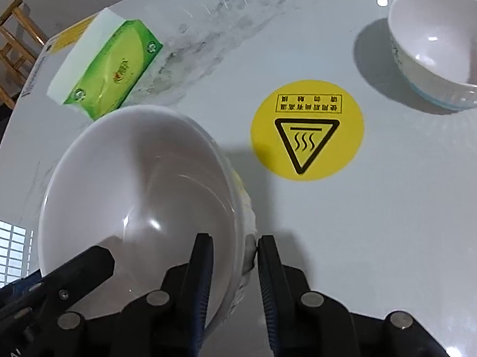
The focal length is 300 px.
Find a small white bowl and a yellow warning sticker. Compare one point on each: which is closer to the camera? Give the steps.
Small white bowl: pixel (452, 50), depth: about 21.1 cm
Yellow warning sticker: pixel (309, 124), depth: about 24.0 cm
Comparison: 21.1 < 24.0
Answer: small white bowl
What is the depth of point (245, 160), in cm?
24.9
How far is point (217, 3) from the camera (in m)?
0.353
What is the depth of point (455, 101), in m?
0.164
